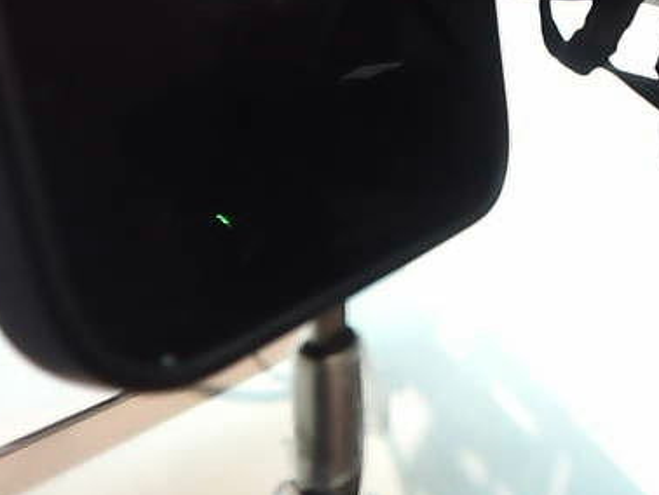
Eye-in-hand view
Camera distance of the spot at pixel <180, 274>?

around 7.1 cm

From where this photo was taken, how far away is the spot at pixel <654, 305>?

around 49.1 cm

Let me know the depth of the spot at pixel <401, 30>.

around 9.5 cm

Say the depth of the spot at pixel <333, 169>.

around 8.8 cm

I'd like the distance from the camera to the spot at pixel <178, 481>.

around 25.1 cm

distance camera the spot at pixel <644, 427>

around 41.8 cm

Depth of the spot at pixel <95, 128> from the viewer?

around 6.4 cm

